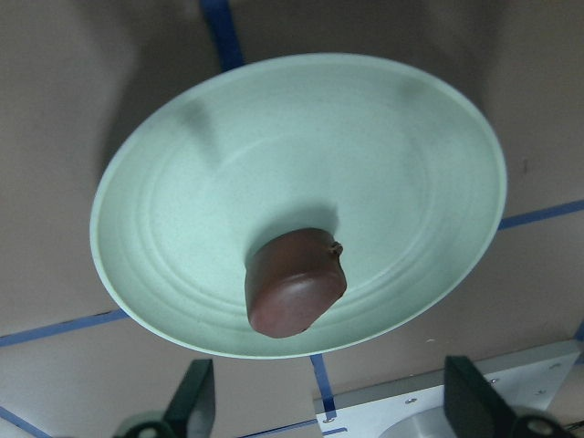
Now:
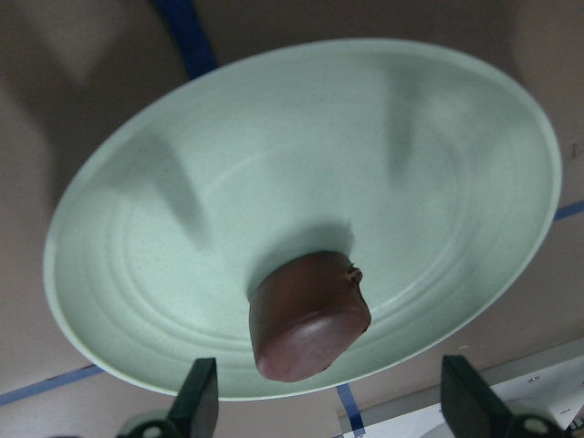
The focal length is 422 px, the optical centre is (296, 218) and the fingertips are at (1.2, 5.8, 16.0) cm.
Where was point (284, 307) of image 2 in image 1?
[276, 268]
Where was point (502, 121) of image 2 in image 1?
[461, 132]
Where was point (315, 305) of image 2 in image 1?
[302, 268]
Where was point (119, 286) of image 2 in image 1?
[142, 238]
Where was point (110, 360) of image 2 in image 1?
[127, 301]
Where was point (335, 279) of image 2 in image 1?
[320, 250]
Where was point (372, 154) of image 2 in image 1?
[358, 149]
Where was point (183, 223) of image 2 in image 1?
[201, 189]
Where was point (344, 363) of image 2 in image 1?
[322, 334]
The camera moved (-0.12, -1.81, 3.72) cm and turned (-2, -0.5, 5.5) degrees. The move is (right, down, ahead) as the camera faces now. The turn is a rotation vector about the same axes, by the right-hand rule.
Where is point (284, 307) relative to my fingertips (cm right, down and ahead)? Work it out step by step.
Same point in image 1: (276, 268)
Lens distortion: small
With the camera's turn undone = (276, 268) rotated by (2, 0.5, -5.5) degrees = (284, 255)
Disparity in y = 255 − 307 = -52 px
Pixels from centre = 255 − 218 = 37 px
Depth = (focal length × move down − pixels from centre × move ahead) ÷ disparity = (422 × (-1.81) − 37 × 3.72) ÷ (-52) = (-763.82 − 137.64) ÷ (-52) = -901.46 ÷ (-52) = 17.3 cm
Right of the camera = (x − centre x) × depth ÷ focal length = (284 − 296) × 17.3 ÷ 422 = -0.5 cm
Down from the camera = (y − centre y) × depth ÷ focal length = (307 − 218) × 17.3 ÷ 422 = 3.6 cm
Offset = (right, down, depth) − fingertips = (-0.5, 3.6, 17.3) − (1.2, 5.8, 16.0) = (-1.7, -2.2, 1.3) cm
Between the fingers? no
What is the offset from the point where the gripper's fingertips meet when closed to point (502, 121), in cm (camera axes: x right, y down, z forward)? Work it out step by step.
Same point in image 1: (461, 132)
Lens distortion: small
With the camera's turn undone = (461, 132) rotated by (2, 0.5, -5.5) degrees = (457, 100)
Disparity in x = 457 − 502 = -45 px
Pixels from centre = 457 − 296 = 161 px
Depth = (focal length × move right − pixels from centre × move ahead) ÷ disparity = (422 × (-0.12) − 161 × 3.72) ÷ (-45) = (-50.64 − 598.92) ÷ (-45) = -649.56 ÷ (-45) = 14.4 cm
Right of the camera = (x − centre x) × depth ÷ focal length = (502 − 296) × 14.4 ÷ 422 = 7.0 cm
Down from the camera = (y − centre y) × depth ÷ focal length = (121 − 218) × 14.4 ÷ 422 = -3.3 cm
Offset = (right, down, depth) − fingertips = (7.0, -3.3, 14.4) − (1.2, 5.8, 16.0) = (5.8, -9.1, -1.6) cm
Between the fingers? no
